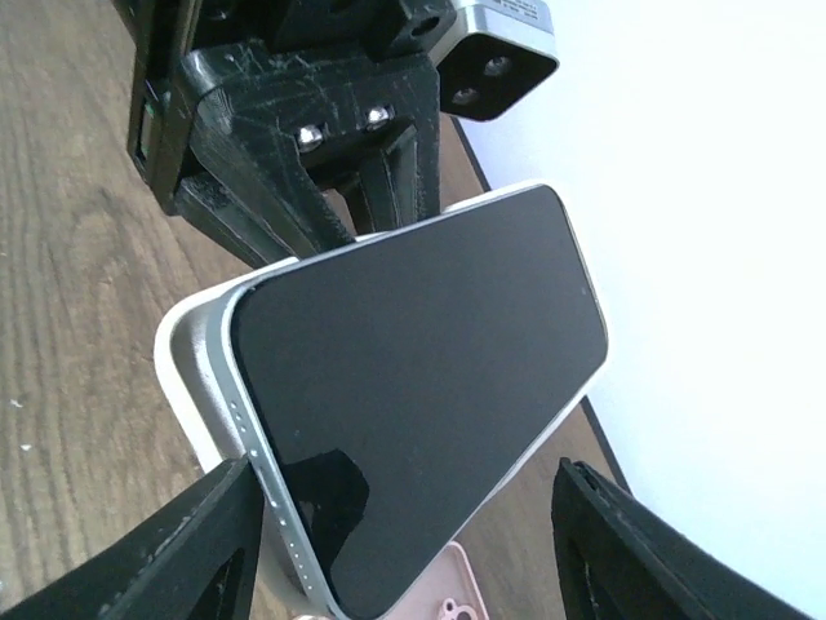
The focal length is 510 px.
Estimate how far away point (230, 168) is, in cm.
11.2
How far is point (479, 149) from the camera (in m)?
0.678
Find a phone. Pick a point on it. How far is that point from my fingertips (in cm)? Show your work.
Where the fingertips would meet: at (418, 491), depth ≈ 9.5 cm
Phone: at (391, 371), depth ≈ 11.0 cm
Forward = object depth - fingertip depth = 11.0 - 9.5 = 1.5 cm
Right of the fingertips ≈ -0.6 cm
Down from the fingertips ≈ -2.1 cm
Straight-line distance = √(forward² + right² + down²) = √(1.5² + (-0.6)² + (-2.1)²) = 2.6 cm
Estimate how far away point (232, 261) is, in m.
0.402
